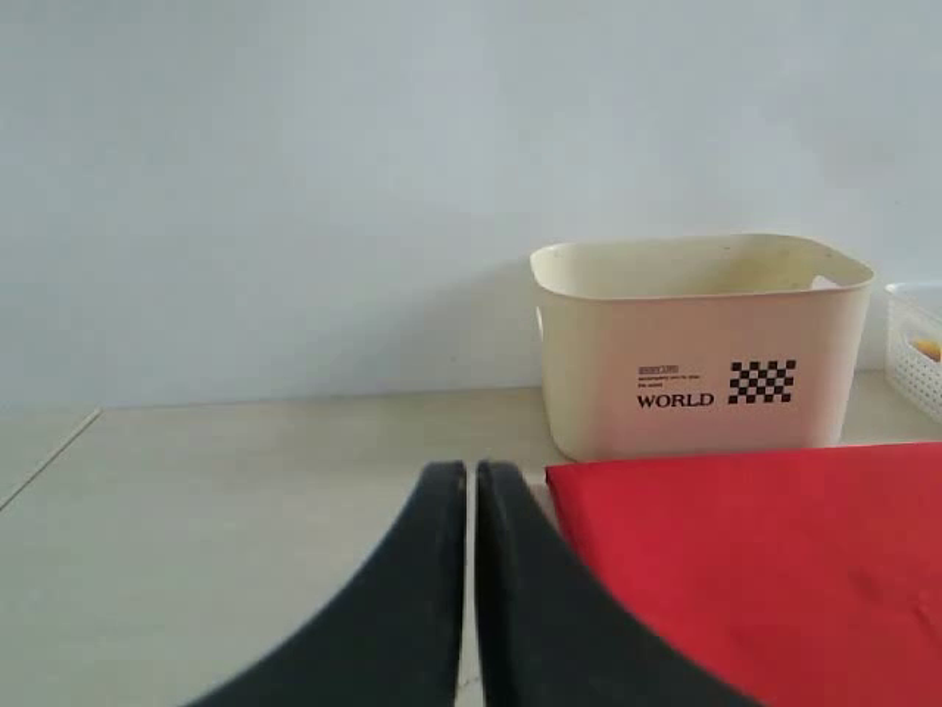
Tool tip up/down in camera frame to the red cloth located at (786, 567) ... Down
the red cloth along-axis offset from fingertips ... 10 inches
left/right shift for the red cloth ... Right: 7 inches
